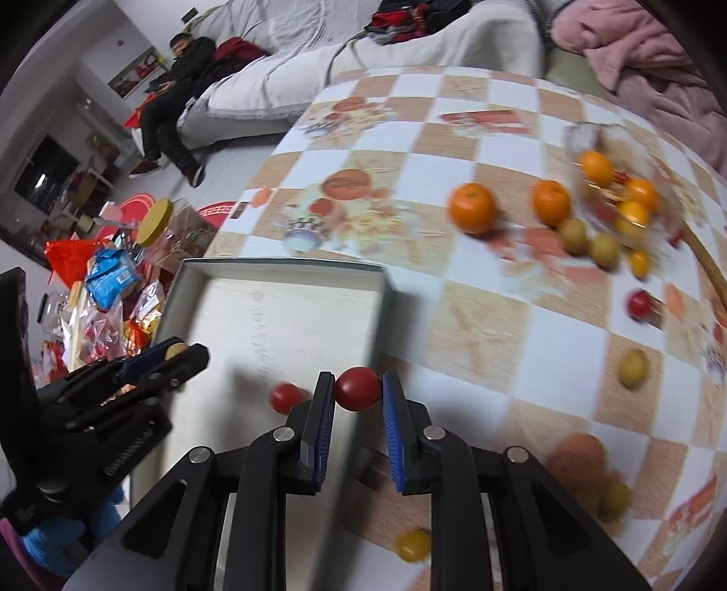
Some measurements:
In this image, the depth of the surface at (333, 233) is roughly 23.6 cm.
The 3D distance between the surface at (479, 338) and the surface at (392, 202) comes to 13.6 cm.
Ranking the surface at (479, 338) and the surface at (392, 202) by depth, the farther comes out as the surface at (392, 202).
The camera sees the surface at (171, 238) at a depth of 42.9 cm.
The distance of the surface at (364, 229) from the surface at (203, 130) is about 169.4 cm.
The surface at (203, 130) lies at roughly 122.5 cm from the camera.
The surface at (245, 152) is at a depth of 139.8 cm.
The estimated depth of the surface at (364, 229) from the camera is 22.7 cm.
